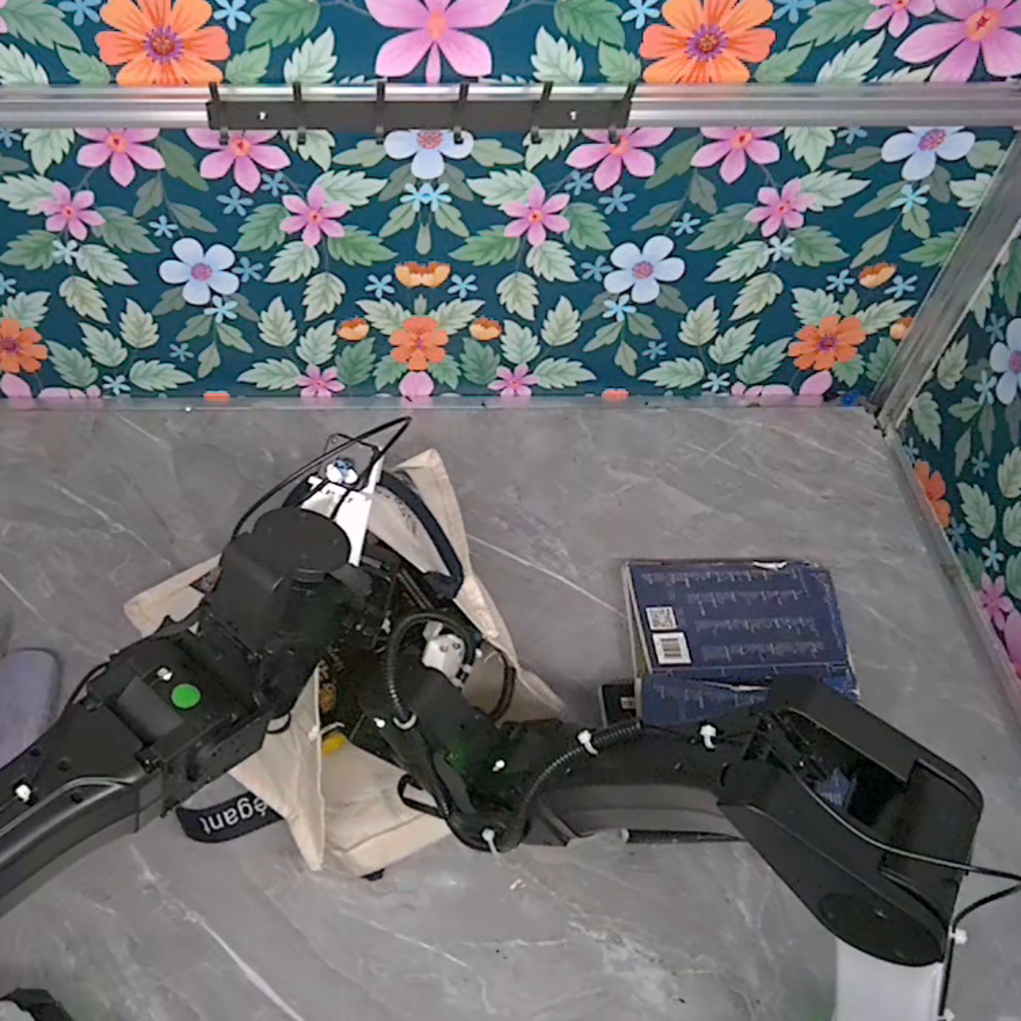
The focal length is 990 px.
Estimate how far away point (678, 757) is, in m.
0.569
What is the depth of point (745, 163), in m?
1.015
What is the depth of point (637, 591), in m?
0.999
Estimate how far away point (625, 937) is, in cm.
83.5
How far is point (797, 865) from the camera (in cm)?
48.9
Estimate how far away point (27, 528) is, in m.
1.110
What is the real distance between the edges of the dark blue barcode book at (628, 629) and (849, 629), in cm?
21.9
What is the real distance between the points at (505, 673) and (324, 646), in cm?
25.8
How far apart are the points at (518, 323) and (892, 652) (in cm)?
53.6
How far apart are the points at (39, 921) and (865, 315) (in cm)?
108.8
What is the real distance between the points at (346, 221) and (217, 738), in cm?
69.1
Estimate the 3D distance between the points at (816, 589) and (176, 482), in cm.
70.4
